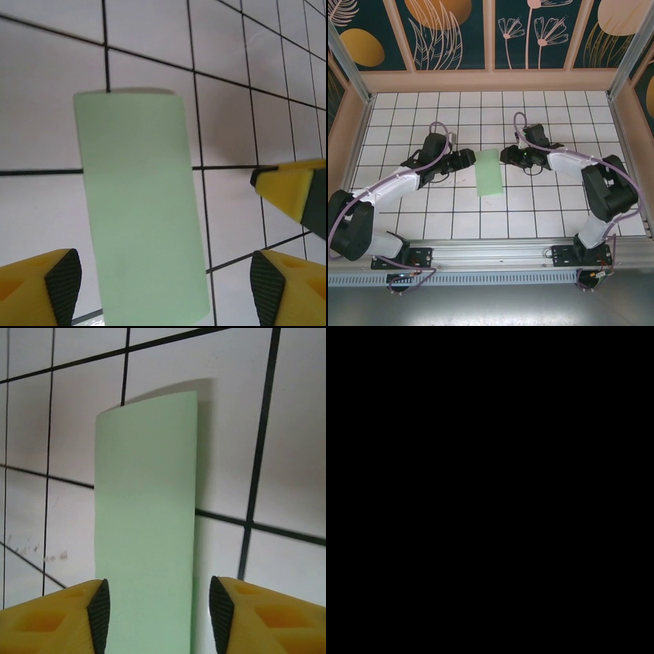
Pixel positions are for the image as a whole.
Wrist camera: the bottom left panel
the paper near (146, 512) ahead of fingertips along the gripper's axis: 9 cm.
